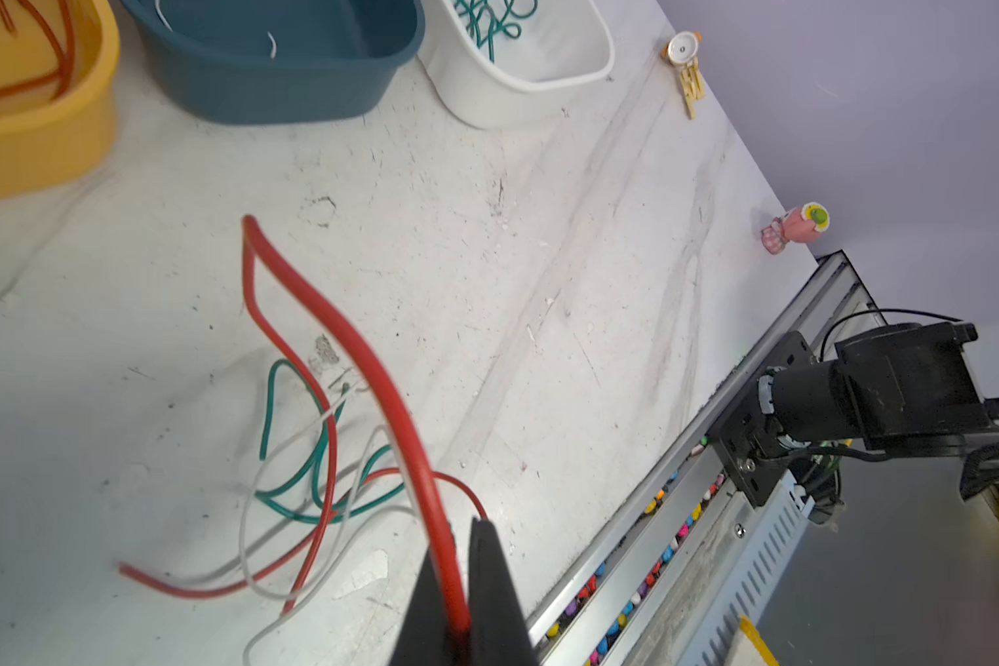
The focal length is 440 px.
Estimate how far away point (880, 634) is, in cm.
39.5
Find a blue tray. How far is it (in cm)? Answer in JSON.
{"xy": [335, 1], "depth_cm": 33.6}
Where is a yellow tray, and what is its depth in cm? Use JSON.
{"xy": [38, 141], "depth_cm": 18.0}
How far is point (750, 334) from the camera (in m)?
0.45
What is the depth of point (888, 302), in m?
0.59
